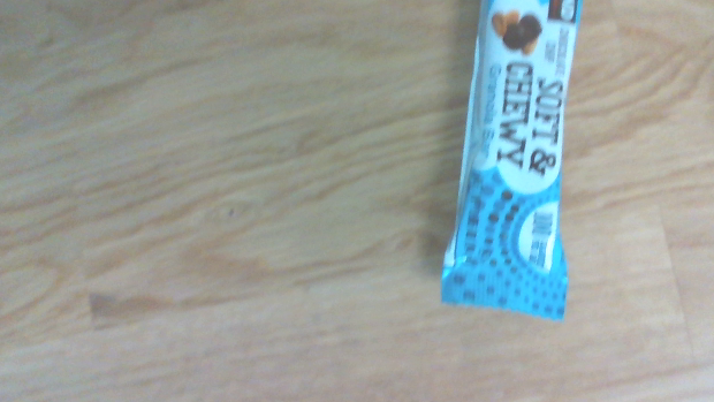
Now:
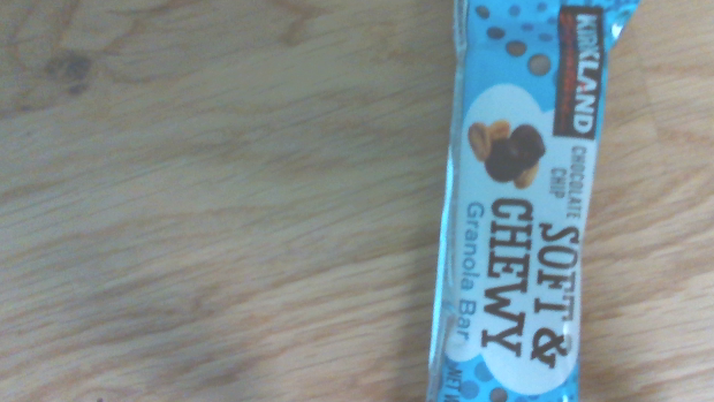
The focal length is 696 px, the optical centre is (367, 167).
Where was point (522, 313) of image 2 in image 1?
[524, 139]
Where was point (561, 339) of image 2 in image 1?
[549, 156]
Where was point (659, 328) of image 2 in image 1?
[617, 162]
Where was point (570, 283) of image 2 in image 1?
[556, 120]
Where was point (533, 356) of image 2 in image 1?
[530, 168]
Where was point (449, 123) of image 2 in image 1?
[477, 22]
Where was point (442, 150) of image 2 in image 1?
[472, 40]
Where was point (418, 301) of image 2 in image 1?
[452, 144]
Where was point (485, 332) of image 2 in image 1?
[499, 151]
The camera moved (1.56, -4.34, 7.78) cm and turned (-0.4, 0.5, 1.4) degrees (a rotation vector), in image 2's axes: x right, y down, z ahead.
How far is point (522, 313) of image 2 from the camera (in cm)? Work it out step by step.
Match in image 1: (524, 139)
Lens distortion: small
Without the rotation = (524, 139) rotated by (0.4, -0.5, -1.4) degrees = (517, 130)
Parallax in y = 130 - 313 = -183 px
Pixels from centre = 130 - 167 = -37 px
Depth = (focal length × move down - pixels from centre × move ahead) / parallax = (696 × (-4.34) - (-37) × 7.78) / (-183) = (-3020.64 - (-287.86)) / (-183) = -2732.78 / (-183) = 14.9 cm
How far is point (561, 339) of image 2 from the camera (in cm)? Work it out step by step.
Match in image 1: (549, 156)
Lens distortion: small
Without the rotation = (549, 156) rotated by (0.4, -0.5, -1.4) degrees = (542, 147)
Parallax in y = 147 - 339 = -192 px
Pixels from centre = 147 - 167 = -20 px
Depth = (focal length × move down - pixels from centre × move ahead) / parallax = (696 × (-4.34) - (-20) × 7.78) / (-192) = (-3020.64 - (-155.6)) / (-192) = -2865.04 / (-192) = 14.9 cm
